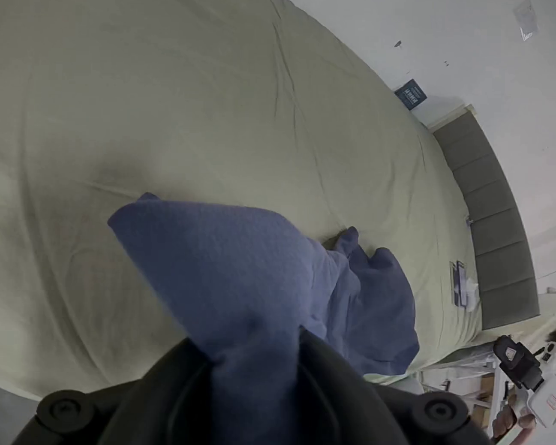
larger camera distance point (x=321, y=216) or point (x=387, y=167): point (x=387, y=167)
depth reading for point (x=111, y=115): 19.4 cm
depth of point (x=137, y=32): 23.7 cm
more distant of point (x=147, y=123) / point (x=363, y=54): point (x=363, y=54)
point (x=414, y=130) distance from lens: 86.1 cm
